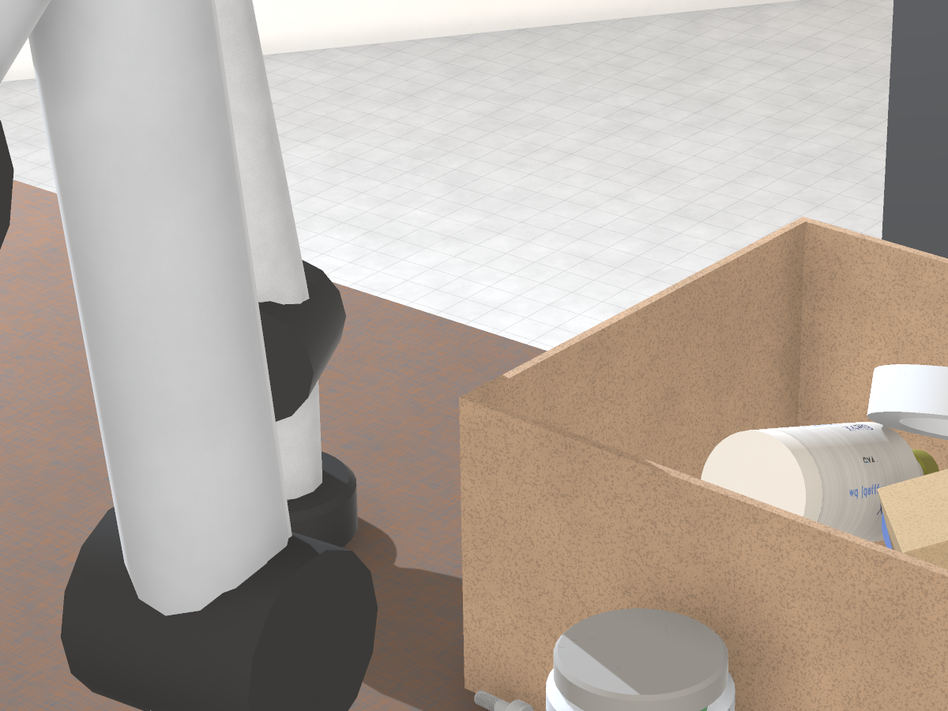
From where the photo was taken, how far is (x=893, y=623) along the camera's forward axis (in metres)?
1.306

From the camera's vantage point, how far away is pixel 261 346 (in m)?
1.261

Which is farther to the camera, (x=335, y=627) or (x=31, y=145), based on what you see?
(x=31, y=145)

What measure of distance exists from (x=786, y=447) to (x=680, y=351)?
7.02 inches

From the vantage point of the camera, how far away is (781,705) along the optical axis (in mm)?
1370

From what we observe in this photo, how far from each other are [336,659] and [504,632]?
0.554 feet

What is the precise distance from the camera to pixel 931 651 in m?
1.297

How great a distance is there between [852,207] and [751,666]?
97.07 inches

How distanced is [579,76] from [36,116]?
2.603ft

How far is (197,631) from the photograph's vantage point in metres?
1.288

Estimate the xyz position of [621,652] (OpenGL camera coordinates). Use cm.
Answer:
(6.8, -13.8, -134.0)

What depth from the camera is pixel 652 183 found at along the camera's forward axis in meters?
3.873

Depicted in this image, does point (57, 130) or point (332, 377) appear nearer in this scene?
point (57, 130)

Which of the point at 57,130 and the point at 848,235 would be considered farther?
the point at 848,235

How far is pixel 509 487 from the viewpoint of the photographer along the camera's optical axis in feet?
4.732

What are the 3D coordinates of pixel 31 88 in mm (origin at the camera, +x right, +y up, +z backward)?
(-649, 391, -4243)

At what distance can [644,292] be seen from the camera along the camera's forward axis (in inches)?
139.82
